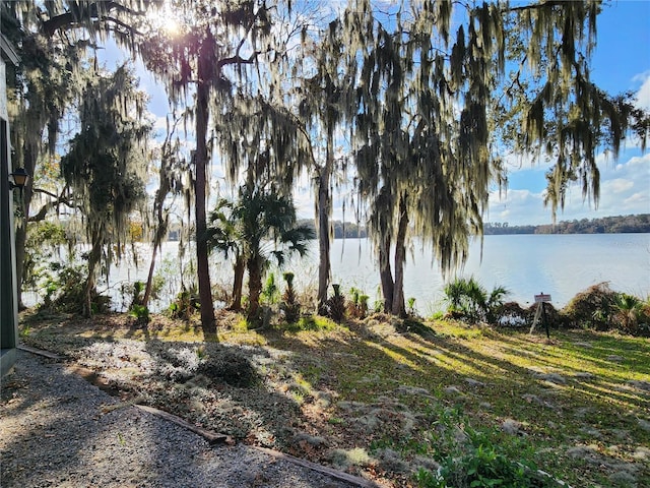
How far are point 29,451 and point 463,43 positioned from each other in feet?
27.3

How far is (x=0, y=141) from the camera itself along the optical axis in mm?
4039

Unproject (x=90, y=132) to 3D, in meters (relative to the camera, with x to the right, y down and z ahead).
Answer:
(-5.37, -2.55, 8.28)

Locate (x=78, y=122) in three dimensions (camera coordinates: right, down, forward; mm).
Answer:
(-5727, -2822, 8391)

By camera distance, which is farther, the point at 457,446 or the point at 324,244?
the point at 324,244

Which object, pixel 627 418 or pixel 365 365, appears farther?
pixel 365 365

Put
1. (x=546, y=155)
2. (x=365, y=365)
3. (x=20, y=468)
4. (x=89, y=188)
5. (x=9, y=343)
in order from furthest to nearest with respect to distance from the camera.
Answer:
(x=89, y=188)
(x=546, y=155)
(x=365, y=365)
(x=9, y=343)
(x=20, y=468)

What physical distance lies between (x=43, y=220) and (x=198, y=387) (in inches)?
378

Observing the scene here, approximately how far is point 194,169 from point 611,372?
30.8ft

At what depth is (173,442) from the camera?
2.72 meters

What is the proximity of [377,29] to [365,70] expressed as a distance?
0.88 meters

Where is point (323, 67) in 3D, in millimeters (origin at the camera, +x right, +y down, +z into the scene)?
(-38, -4402, 9016)

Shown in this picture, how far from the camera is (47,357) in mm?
4672

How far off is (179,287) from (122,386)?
906cm

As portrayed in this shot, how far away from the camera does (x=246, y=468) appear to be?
8.03 ft

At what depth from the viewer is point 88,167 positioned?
28.1 feet

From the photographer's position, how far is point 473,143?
717 cm

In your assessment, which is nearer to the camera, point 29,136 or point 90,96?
point 29,136

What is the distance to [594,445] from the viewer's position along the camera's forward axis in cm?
332

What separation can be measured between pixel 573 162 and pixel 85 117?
10215mm

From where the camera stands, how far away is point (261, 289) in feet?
31.4

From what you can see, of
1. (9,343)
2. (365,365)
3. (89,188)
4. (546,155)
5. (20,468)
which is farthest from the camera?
(89,188)

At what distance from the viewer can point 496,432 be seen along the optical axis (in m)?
3.17
